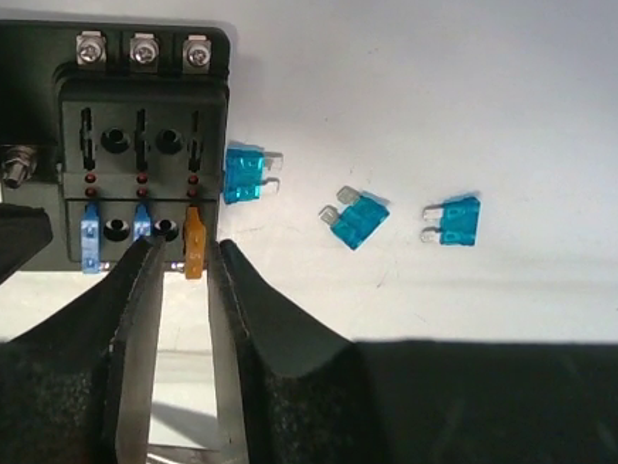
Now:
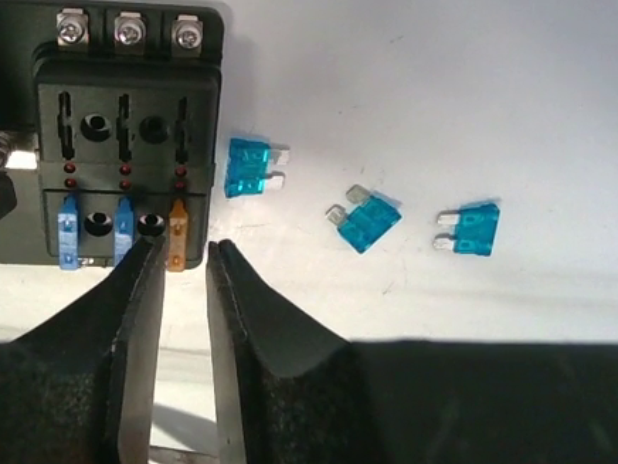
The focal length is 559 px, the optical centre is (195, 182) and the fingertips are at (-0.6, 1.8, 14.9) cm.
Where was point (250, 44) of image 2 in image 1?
[253, 60]
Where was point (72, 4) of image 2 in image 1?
[91, 27]
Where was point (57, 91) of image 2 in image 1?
[79, 108]
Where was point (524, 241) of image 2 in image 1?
[505, 230]
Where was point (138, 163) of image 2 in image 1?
[153, 173]
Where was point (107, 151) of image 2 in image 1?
[125, 161]
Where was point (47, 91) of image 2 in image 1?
[70, 108]
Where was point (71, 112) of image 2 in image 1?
[92, 127]
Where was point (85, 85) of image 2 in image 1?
[105, 102]
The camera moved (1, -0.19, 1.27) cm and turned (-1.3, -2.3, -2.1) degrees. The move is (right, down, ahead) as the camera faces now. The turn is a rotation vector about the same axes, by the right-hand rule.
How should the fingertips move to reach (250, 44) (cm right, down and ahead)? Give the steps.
Same point in image 1: (253, 60)
Lens distortion: small
With the camera's turn undone = (253, 60) rotated by (1.3, 2.3, 2.1) degrees = (281, 49)
Shift in x = 281 − 250 = 31 px
Pixels from centre = 281 − 195 = 86 px
Depth = (focal length × move right − pixels from centre × move ahead) ÷ shift = (559 × 1 − 86 × 1.27) ÷ 31 = (559 − 109.22) ÷ 31 = 449.78 ÷ 31 = 14.5 cm
Right of the camera = (x − centre x) × depth ÷ focal length = (250 − 195) × 14.5 ÷ 559 = 1.4 cm
Down from the camera = (y − centre y) × depth ÷ focal length = (44 − 182) × 14.5 ÷ 559 = -3.6 cm
Offset = (right, down, depth) − fingertips = (1.4, -3.6, 14.5) − (-0.6, 1.8, 14.9) = (2.0, -5.4, -0.4) cm
Between the fingers? no
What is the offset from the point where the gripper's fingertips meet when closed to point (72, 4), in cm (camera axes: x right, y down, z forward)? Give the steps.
Same point in image 1: (91, 27)
Lens distortion: small
With the camera's turn undone = (91, 27) rotated by (1.3, 2.3, 2.1) degrees = (119, 11)
Shift in x = 119 − 72 = 47 px
Pixels from centre = 119 − 195 = -76 px
Depth = (focal length × move right − pixels from centre × move ahead) ÷ shift = (559 × 1 − (-76) × 1.27) ÷ 47 = (559 − (-96.52)) ÷ 47 = 655.52 ÷ 47 = 13.9 cm
Right of the camera = (x − centre x) × depth ÷ focal length = (72 − 195) × 13.9 ÷ 559 = -3.1 cm
Down from the camera = (y − centre y) × depth ÷ focal length = (4 − 182) × 13.9 ÷ 559 = -4.4 cm
Offset = (right, down, depth) − fingertips = (-3.1, -4.4, 13.9) − (-0.6, 1.8, 14.9) = (-2.5, -6.2, -1.0) cm
Between the fingers? no
